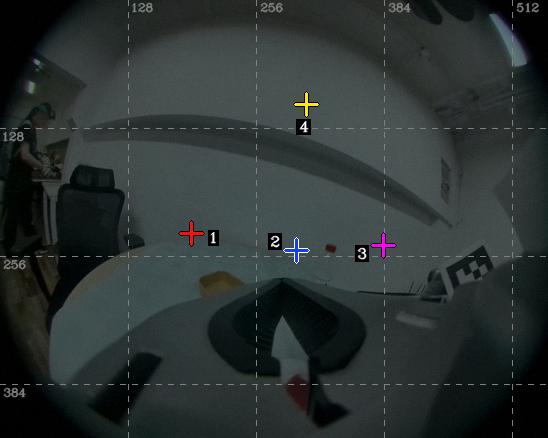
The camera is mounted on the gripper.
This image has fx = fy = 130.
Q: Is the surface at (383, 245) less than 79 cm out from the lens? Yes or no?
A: no
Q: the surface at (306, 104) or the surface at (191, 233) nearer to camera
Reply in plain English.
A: The surface at (306, 104), by the look of it.
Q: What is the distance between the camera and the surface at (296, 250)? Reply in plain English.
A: The surface at (296, 250) sits about 93.1 cm away.
